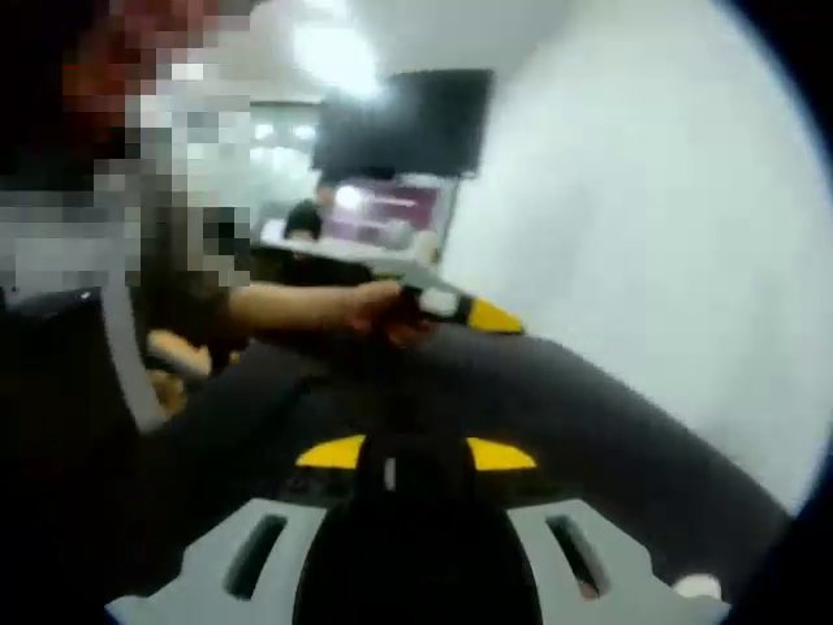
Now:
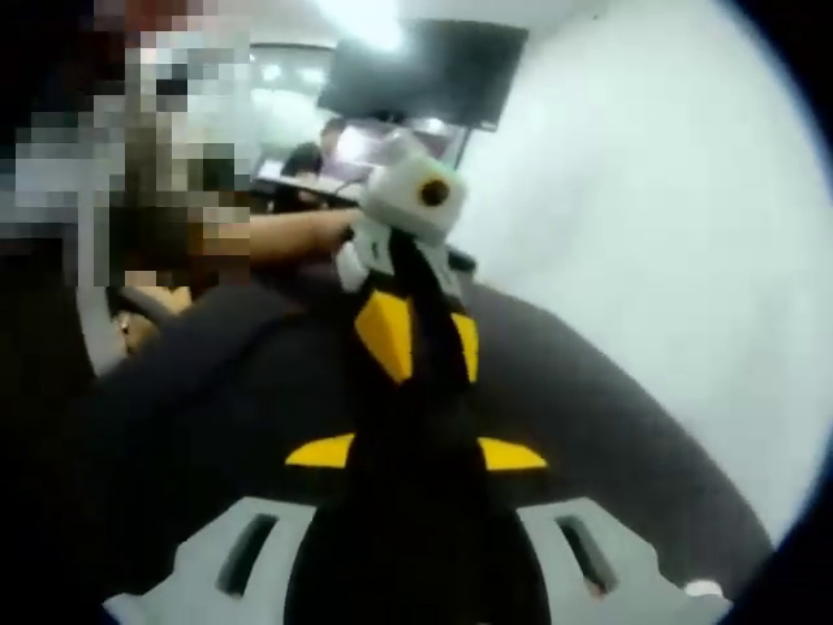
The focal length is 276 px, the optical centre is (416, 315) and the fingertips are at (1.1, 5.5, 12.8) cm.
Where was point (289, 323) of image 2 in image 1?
[320, 382]
